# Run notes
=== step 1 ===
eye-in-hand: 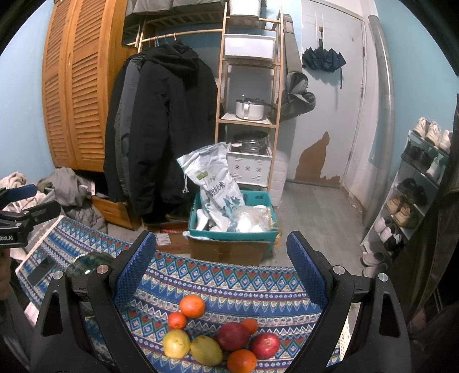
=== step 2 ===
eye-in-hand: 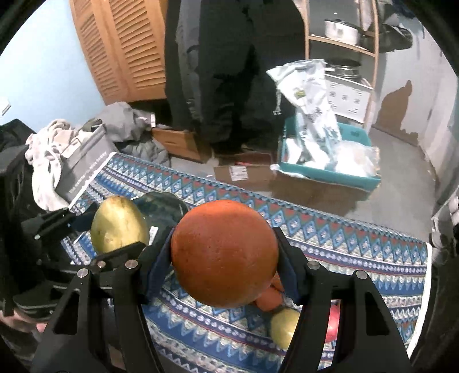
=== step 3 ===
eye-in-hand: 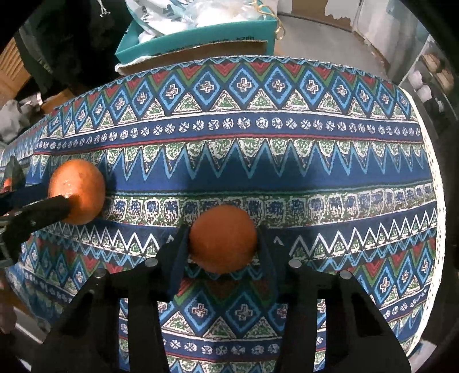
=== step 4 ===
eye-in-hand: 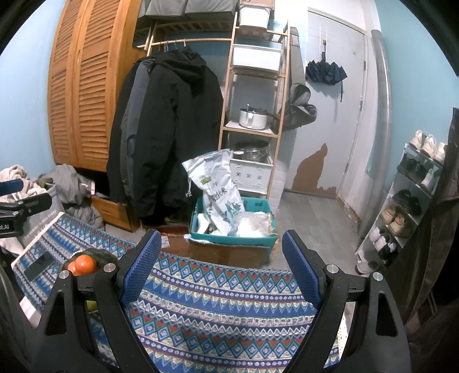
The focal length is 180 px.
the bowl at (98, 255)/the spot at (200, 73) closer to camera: The bowl at (98, 255).
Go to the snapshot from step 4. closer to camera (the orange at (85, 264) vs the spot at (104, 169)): The orange at (85, 264).
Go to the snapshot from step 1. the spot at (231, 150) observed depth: 909 millimeters.
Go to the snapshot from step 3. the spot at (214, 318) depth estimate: 116 millimeters.
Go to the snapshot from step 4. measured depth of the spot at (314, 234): 1187 millimeters.
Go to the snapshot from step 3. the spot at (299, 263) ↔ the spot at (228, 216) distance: 50 millimeters.
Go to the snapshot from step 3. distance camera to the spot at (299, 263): 75 millimeters.
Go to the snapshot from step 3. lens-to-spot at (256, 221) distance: 136 millimeters.
